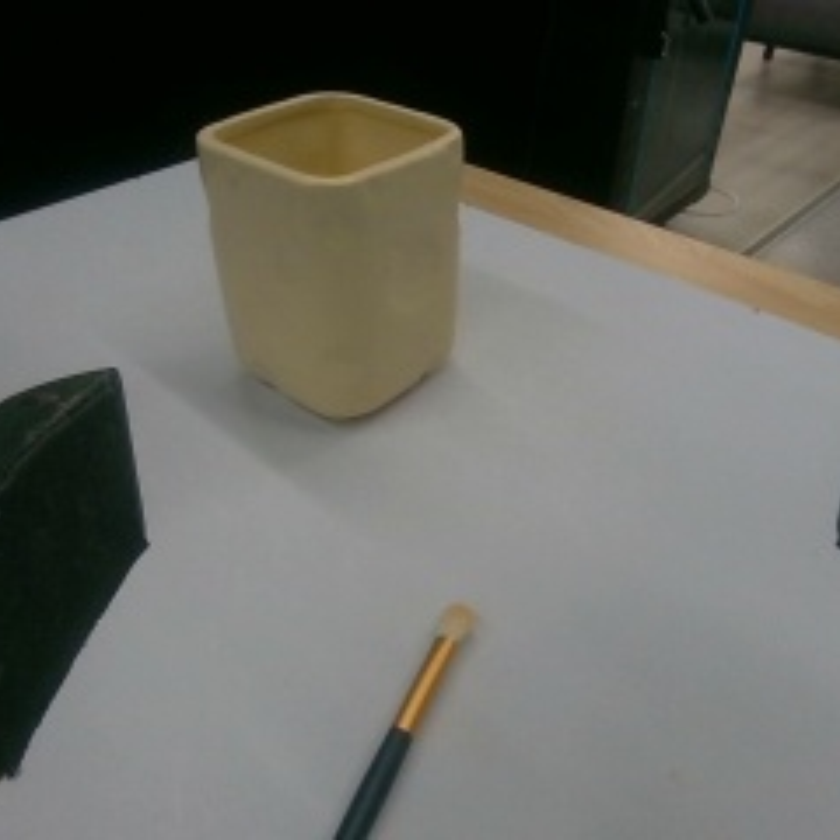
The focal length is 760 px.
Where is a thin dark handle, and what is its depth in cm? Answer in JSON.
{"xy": [383, 768], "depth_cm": 20.8}
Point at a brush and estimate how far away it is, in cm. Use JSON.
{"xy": [456, 621], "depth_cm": 24.6}
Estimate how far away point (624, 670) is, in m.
0.24
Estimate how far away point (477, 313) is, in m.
0.40
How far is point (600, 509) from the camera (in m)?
0.29
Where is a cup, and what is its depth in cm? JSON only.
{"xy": [330, 323], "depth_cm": 29.3}
